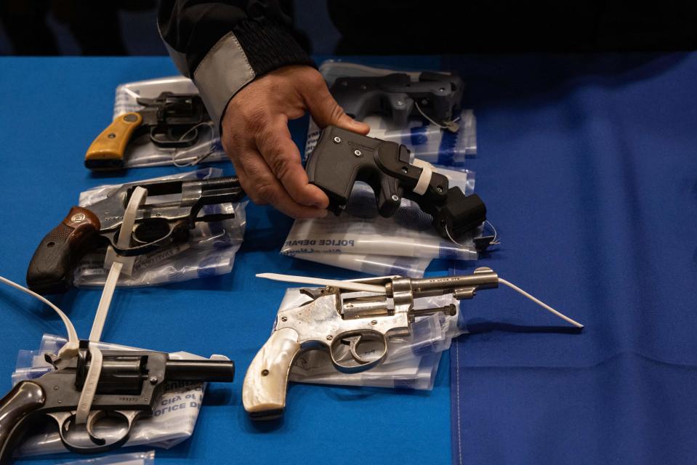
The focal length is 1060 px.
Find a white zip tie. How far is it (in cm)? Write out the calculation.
Position in the image: (381, 288)
Endpoints: (256, 276), (582, 325)
Apparent span = √((582 - 256)² + (325 - 276)²) = 330 px
Actual span ≈ 24.4 cm
Depth = focal length · actual span / apparent span = 1060 · 24.4 / 330 = 78.4 cm
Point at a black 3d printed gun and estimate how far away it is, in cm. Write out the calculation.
Position in the image: (389, 181)
Endpoints: (315, 150), (485, 219)
Apparent span = √((485 - 315)² + (219 - 150)²) = 183 px
Actual span ≈ 14.4 cm
Depth = focal length · actual span / apparent span = 1060 · 14.4 / 183 = 83.4 cm
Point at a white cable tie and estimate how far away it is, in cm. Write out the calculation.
Position in the image: (117, 261)
Endpoints: (94, 340), (140, 187)
Apparent span = √((140 - 94)² + (340 - 187)²) = 160 px
Actual span ≈ 12.5 cm
Depth = focal length · actual span / apparent span = 1060 · 12.5 / 160 = 82.8 cm
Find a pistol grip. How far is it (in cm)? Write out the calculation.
Position in the image: (270, 375)
Endpoints: (255, 419), (287, 328)
Apparent span = √((287 - 255)² + (419 - 328)²) = 96 px
Actual span ≈ 6.8 cm
Depth = focal length · actual span / apparent span = 1060 · 6.8 / 96 = 75.1 cm
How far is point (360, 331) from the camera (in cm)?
76.4
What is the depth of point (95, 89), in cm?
101.6
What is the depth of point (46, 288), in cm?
81.6
